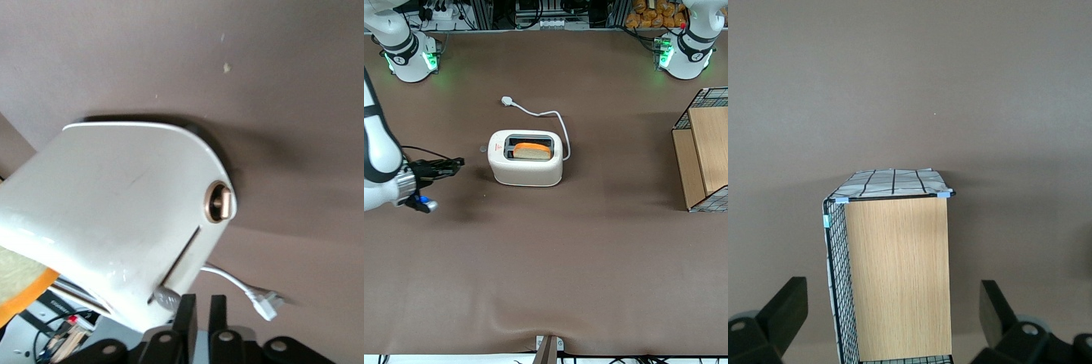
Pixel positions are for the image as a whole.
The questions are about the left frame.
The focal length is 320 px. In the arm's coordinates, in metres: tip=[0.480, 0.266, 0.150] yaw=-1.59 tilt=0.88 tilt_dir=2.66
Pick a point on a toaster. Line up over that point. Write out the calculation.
Toaster: at (115, 212)
Spot straight below the gripper: (306, 125)
Gap right in the picture ≈ -0.098 m
Gap up in the picture ≈ -0.031 m
Picture right, in the arm's axes = (cos(yaw), sin(yaw)) = (cos(-1.59), sin(-1.59)) = (-0.019, -1.000)
Picture up, in the arm's axes = (-sin(yaw), cos(yaw)) = (1.000, -0.019)
Move = gap right × picture right + gap up × picture up = -0.098 × (-0.019, -1.000) + (-0.031) × (1.000, -0.019) = (-0.029, 0.099) m
New position = tip + move = (0.480, 0.266) + (-0.029, 0.099) = (0.451, 0.365) m
Distance to move = √((-0.029)² + 0.099²) = 0.103 m
Lined up before the move (within 0.02 m)? 0.103 ≥ 0.02, so no
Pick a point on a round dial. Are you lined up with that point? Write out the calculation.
Round dial: at (219, 202)
Spot straight below the gripper: (306, 125)
Gap right in the picture ≈ -0.053 m
Gap up in the picture ≈ -0.074 m
Picture right, in the arm's axes = (cos(yaw), sin(yaw)) = (cos(-1.59), sin(-1.59)) = (-0.019, -1.000)
Picture up, in the arm's axes = (-sin(yaw), cos(yaw)) = (1.000, -0.019)
Move = gap right × picture right + gap up × picture up = -0.053 × (-0.019, -1.000) + (-0.074) × (1.000, -0.019) = (-0.073, 0.054) m
New position = tip + move = (0.480, 0.266) + (-0.073, 0.054) = (0.407, 0.320) m
Distance to move = √((-0.073)² + 0.054²) = 0.091 m
Lined up (within 0.02 m)? 0.091 ≥ 0.02, so no
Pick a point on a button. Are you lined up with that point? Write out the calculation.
Button: at (165, 296)
Spot straight below the gripper: (306, 125)
Gap right in the picture ≈ -0.044 m
Gap up in the picture ≈ -0.066 m
Picture right, in the arm's axes = (cos(yaw), sin(yaw)) = (cos(-1.59), sin(-1.59)) = (-0.019, -1.000)
Picture up, in the arm's axes = (-sin(yaw), cos(yaw)) = (1.000, -0.019)
Move = gap right × picture right + gap up × picture up = -0.044 × (-0.019, -1.000) + (-0.066) × (1.000, -0.019) = (-0.065, 0.045) m
New position = tip + move = (0.480, 0.266) + (-0.065, 0.045) = (0.415, 0.311) m
Distance to move = √((-0.065)² + 0.045²) = 0.079 m
Lined up (within 0.02 m)? 0.079 ≥ 0.02, so no
